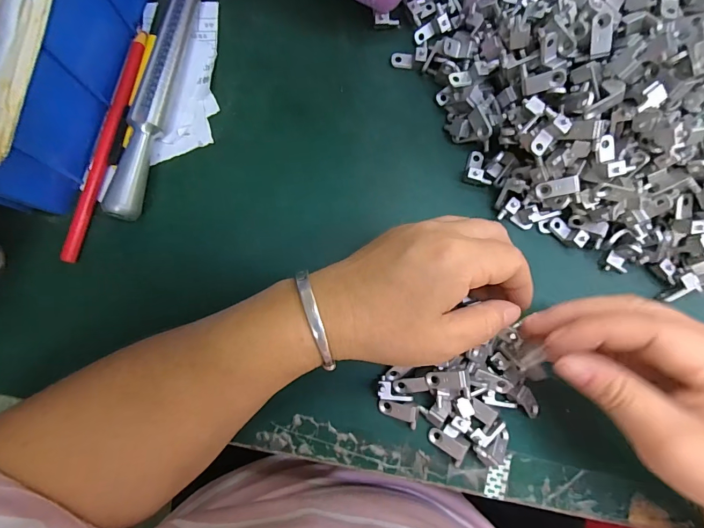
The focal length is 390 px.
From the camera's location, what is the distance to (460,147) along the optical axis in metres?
0.277

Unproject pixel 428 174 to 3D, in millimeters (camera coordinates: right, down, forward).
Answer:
(50, -60, 272)

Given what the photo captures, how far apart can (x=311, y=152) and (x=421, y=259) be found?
0.409 feet

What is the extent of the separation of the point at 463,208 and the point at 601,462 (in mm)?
180

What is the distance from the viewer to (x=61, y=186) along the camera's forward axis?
236 millimetres

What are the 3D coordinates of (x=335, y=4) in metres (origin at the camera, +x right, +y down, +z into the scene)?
(-0.013, -0.183, 0.282)

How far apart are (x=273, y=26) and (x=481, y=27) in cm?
14.2

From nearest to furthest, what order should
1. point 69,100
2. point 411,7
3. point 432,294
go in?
point 432,294
point 69,100
point 411,7

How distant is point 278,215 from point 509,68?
170 mm

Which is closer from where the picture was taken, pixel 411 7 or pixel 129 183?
pixel 129 183

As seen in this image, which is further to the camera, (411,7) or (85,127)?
(411,7)

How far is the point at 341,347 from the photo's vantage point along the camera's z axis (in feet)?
0.617

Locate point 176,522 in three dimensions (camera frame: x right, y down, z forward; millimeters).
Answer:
(-95, 139, 203)

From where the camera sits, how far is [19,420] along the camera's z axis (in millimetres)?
174

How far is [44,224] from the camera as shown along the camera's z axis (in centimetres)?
24.4

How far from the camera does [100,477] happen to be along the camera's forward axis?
16.7 centimetres

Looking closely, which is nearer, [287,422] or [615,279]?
[287,422]

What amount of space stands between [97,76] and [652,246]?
1.209ft

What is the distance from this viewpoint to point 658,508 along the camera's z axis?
0.252 metres

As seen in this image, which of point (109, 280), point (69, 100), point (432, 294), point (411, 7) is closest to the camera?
point (432, 294)

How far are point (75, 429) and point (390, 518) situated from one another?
17.7cm

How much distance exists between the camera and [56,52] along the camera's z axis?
206mm

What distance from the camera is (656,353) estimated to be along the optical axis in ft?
0.603
